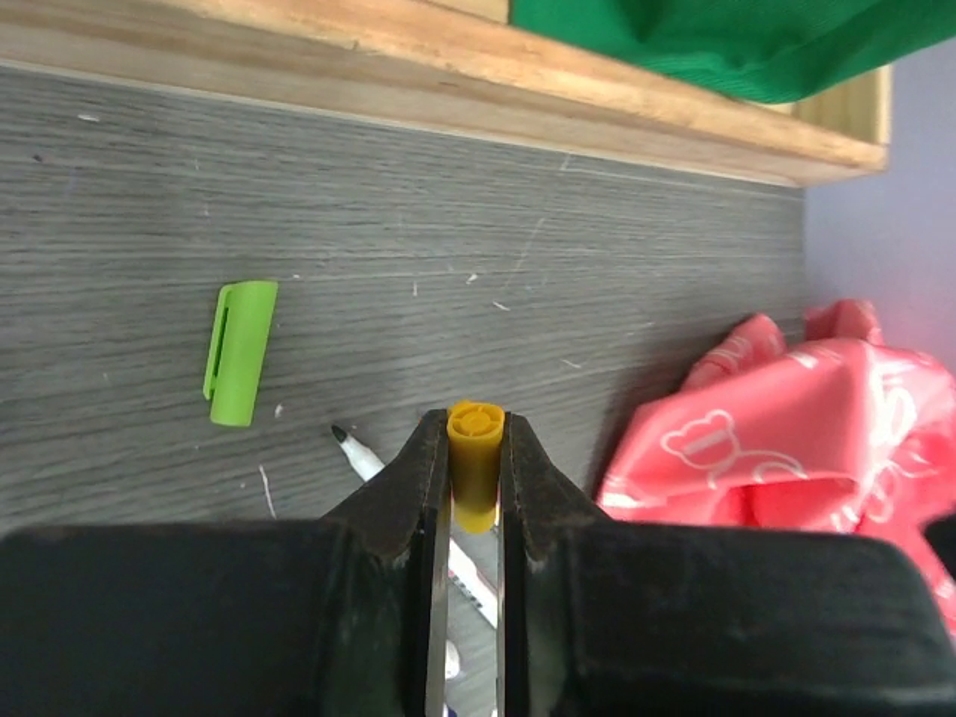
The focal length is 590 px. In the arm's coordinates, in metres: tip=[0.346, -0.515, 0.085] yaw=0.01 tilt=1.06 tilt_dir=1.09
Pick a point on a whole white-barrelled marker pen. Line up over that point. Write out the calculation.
Whole white-barrelled marker pen: pixel (360, 451)
Where the gripper would land: (353, 409)
Error right in the image ≈ 0.000 m
Error up in the image ≈ -0.013 m
Image right, in the arm's axes = (cos(yaw), sin(yaw)) = (cos(0.01), sin(0.01)) = (1.000, 0.010)
Image up, in the arm's axes = (-sin(yaw), cos(yaw)) = (-0.010, 1.000)
Move = error right * image right + error up * image up = 0.000 * (1.000, 0.010) + (-0.013) * (-0.010, 1.000) = (0.000, -0.013) m
Goal = tip + move = (0.346, -0.515) + (0.000, -0.013) = (0.346, -0.528) m
Distance to move = sqrt(0.000^2 + (-0.013)^2) = 0.013 m
Lined up to begin with (within 0.02 m)? 0.013 < 0.02, so yes
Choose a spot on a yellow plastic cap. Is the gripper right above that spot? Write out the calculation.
Yellow plastic cap: pixel (475, 424)
Where the gripper would land: (353, 409)
Error right in the image ≈ -0.015 m, after correcting for the viewing angle (in raw pixels, the point is right of the landing spot)
Error up in the image ≈ 0.004 m
Image right, in the arm's axes = (cos(yaw), sin(yaw)) = (cos(0.01), sin(0.01)) = (1.000, 0.010)
Image up, in the arm's axes = (-sin(yaw), cos(yaw)) = (-0.010, 1.000)
Move = error right * image right + error up * image up = -0.015 * (1.000, 0.010) + 0.004 * (-0.010, 1.000) = (-0.015, 0.004) m
Goal = tip + move = (0.346, -0.515) + (-0.015, 0.004) = (0.331, -0.511) m
Distance to move = sqrt((-0.015)^2 + 0.004^2) = 0.016 m
Lined up (within 0.02 m)? 0.016 < 0.02, so yes
